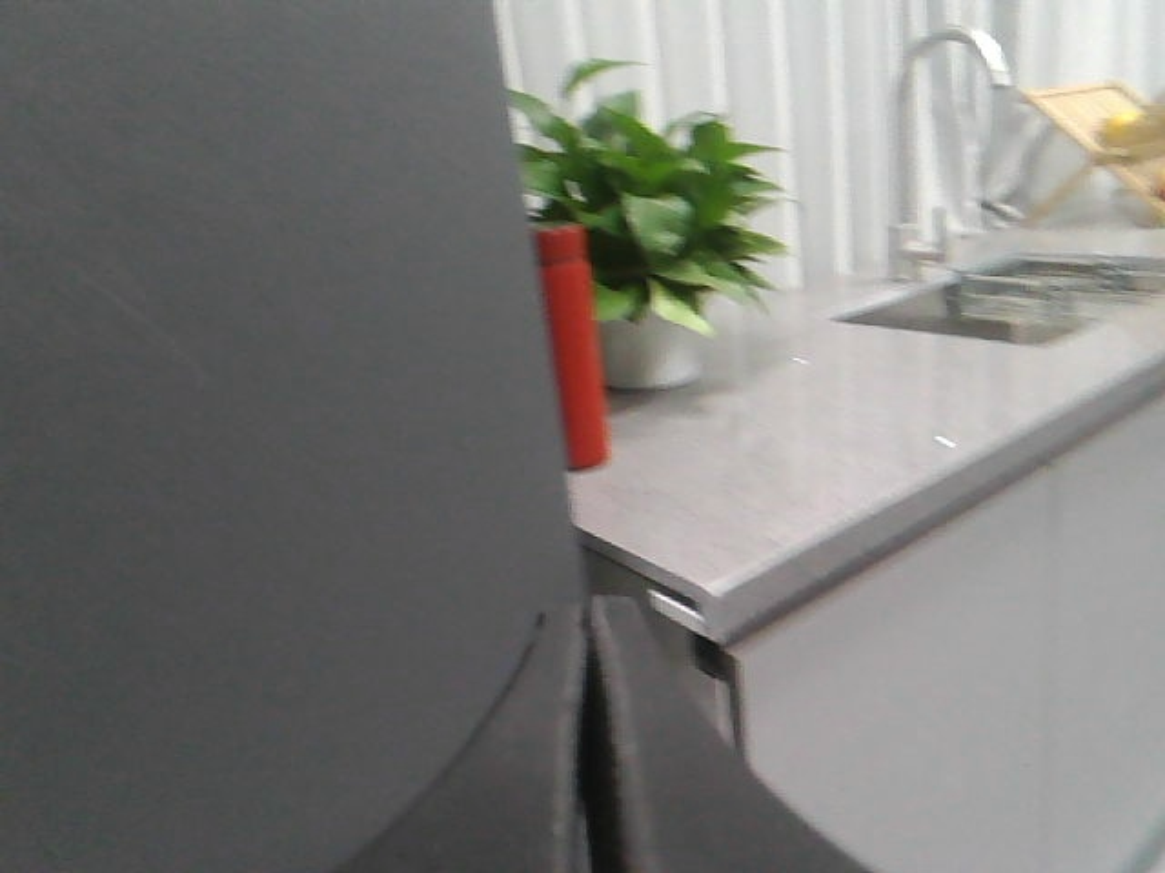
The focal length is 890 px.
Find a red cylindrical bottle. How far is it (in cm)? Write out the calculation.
Location: (574, 348)
Edge pixels: (559, 225), (592, 467)
Size in pixels = √((592 - 559)² + (467 - 225)²) = 244 px
True size ≈ 23.7 cm
Distance from the camera = focal length × true size / size in pixels = 890 × 23.7 / 244 = 86.4 cm
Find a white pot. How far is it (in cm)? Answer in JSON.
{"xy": [650, 355], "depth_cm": 109.3}
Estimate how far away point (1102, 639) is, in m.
1.085
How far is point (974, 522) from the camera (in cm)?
84.7
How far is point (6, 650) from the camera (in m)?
0.365
